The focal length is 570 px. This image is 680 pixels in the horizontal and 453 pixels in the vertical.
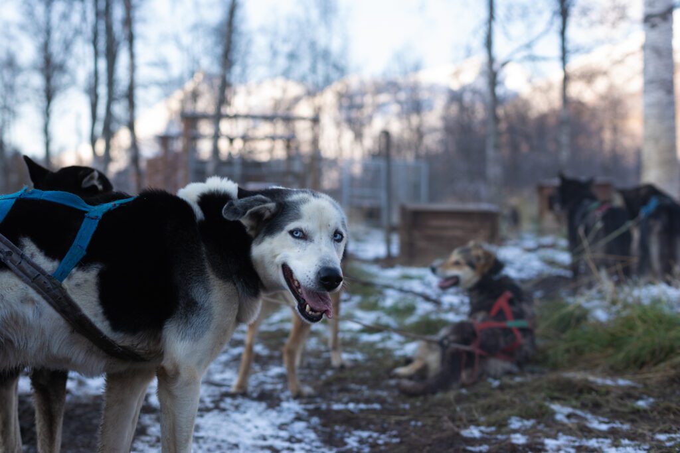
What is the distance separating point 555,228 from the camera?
1510cm

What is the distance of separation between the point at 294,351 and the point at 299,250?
2.55 metres

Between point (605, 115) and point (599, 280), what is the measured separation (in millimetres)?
24621

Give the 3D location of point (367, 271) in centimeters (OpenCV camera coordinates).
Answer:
(47, 77, 983)

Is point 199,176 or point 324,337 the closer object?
point 324,337

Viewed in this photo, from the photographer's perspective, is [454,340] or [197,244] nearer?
[197,244]

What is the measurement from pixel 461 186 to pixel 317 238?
20.8 metres

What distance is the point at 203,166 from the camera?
13.1 metres

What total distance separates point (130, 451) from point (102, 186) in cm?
139

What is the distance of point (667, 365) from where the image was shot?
13.8 ft

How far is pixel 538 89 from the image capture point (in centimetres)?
1917

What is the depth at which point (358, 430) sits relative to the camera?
3.82 meters

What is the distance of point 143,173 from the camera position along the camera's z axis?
19.2m

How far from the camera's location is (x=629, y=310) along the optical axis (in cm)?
518

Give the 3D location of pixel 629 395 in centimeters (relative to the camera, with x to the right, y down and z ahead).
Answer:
(202, 118, 400)

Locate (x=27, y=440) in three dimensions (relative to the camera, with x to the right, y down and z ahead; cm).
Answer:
(-189, 130, 347)

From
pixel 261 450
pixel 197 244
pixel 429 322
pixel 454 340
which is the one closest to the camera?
pixel 197 244

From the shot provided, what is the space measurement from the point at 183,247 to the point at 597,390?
127 inches

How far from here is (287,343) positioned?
16.0 feet

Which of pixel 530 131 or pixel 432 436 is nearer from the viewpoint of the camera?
pixel 432 436

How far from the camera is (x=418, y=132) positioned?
27891 mm

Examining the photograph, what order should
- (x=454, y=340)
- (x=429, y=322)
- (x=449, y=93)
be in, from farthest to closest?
(x=449, y=93)
(x=429, y=322)
(x=454, y=340)

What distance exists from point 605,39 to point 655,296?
1050 centimetres
